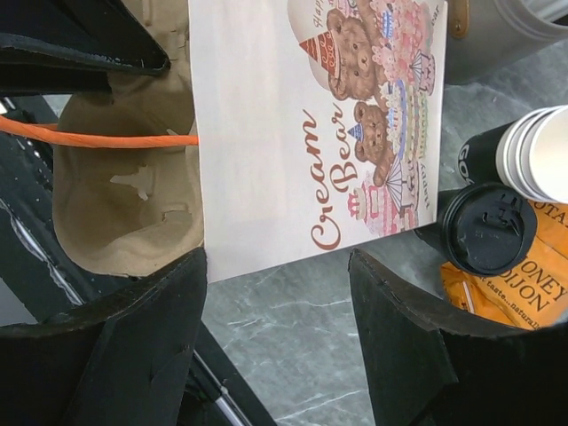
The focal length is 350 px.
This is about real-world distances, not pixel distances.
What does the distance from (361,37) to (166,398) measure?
0.207 meters

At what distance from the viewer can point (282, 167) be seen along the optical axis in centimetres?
17.9

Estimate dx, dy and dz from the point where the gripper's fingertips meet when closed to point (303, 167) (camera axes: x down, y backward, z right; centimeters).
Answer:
(-4.2, -3.8, 1.2)

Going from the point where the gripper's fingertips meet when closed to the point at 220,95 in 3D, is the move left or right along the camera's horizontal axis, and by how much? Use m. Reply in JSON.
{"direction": "left", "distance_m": 0.025}

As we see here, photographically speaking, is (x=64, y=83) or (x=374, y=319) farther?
(x=64, y=83)

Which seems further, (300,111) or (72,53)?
(300,111)

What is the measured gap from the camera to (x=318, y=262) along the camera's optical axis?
0.425 metres

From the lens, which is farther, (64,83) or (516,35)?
(516,35)

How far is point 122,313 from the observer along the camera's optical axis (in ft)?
0.254

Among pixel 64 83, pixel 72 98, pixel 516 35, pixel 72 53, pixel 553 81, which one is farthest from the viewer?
pixel 553 81

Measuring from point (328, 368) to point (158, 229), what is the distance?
1.095ft

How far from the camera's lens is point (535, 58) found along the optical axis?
0.425m

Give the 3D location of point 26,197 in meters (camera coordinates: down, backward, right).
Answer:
(-0.015, -0.386, -0.295)

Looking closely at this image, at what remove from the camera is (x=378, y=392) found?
99mm

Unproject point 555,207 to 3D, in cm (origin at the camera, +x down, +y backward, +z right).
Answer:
(-0.5, -41.0, 31.4)

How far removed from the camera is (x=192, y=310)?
0.123m

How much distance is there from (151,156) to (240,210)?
0.088 m

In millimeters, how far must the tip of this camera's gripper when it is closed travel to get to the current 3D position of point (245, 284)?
283

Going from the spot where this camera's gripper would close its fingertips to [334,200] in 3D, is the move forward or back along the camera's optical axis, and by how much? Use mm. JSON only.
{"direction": "forward", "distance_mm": 55}

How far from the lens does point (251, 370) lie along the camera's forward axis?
43.1 cm

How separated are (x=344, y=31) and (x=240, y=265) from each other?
144 mm

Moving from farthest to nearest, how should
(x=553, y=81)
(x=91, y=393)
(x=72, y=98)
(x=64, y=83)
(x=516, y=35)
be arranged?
(x=553, y=81)
(x=516, y=35)
(x=72, y=98)
(x=64, y=83)
(x=91, y=393)

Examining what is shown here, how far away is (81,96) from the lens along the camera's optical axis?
0.612 ft

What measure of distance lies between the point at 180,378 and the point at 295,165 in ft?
0.372

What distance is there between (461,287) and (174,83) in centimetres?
37.6

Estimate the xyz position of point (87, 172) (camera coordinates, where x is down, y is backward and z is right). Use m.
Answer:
(-0.021, -0.192, -0.113)

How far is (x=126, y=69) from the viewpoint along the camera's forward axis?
6.13 inches
